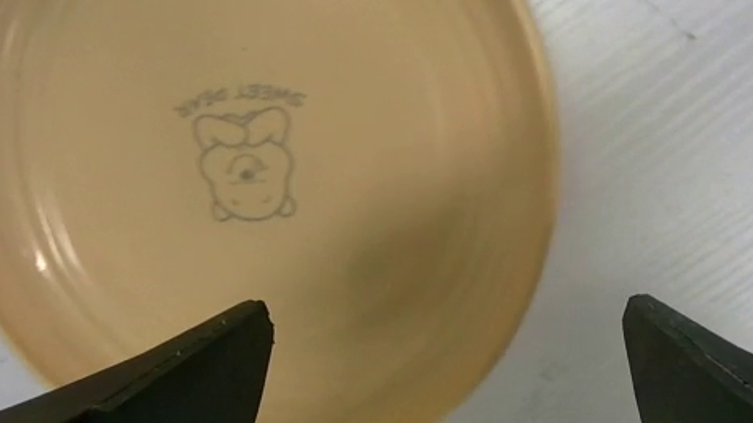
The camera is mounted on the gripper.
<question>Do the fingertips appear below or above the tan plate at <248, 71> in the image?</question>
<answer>below</answer>
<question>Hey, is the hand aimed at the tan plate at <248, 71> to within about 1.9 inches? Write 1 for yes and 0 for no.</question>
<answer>0</answer>
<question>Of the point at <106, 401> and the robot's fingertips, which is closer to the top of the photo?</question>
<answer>the robot's fingertips</answer>
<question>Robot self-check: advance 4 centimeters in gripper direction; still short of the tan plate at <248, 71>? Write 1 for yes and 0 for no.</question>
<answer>1</answer>
